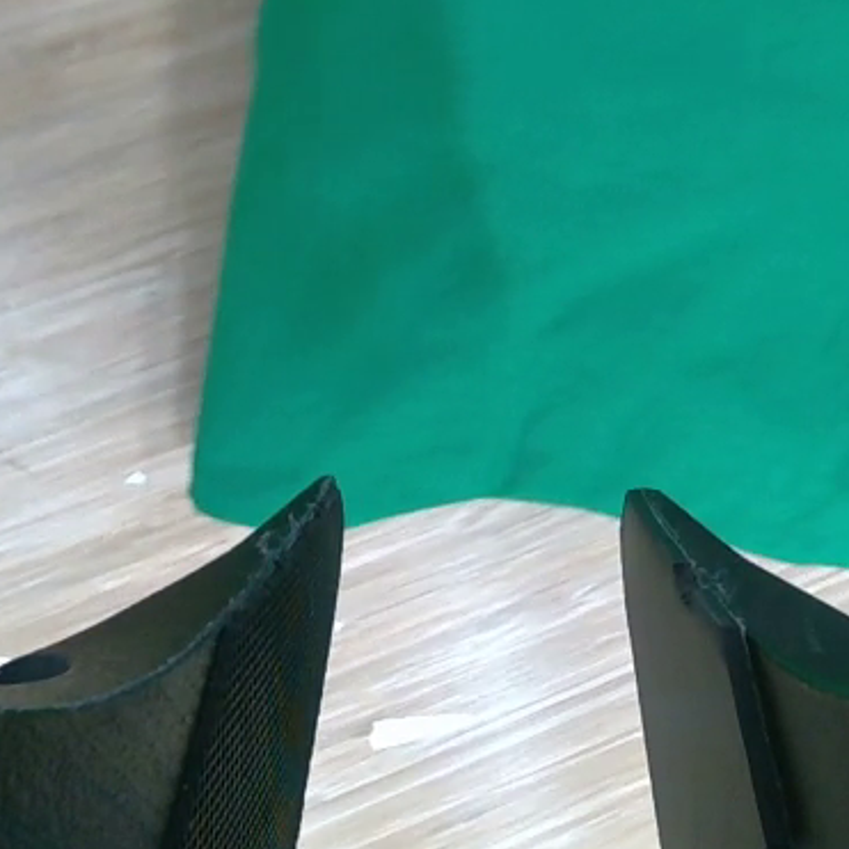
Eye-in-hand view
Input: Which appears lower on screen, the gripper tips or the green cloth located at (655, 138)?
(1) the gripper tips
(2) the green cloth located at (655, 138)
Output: 1
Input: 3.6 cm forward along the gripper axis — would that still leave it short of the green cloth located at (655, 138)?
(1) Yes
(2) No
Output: 1
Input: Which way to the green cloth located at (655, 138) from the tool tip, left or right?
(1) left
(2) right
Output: 2
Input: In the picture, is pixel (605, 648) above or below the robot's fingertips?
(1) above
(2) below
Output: 2
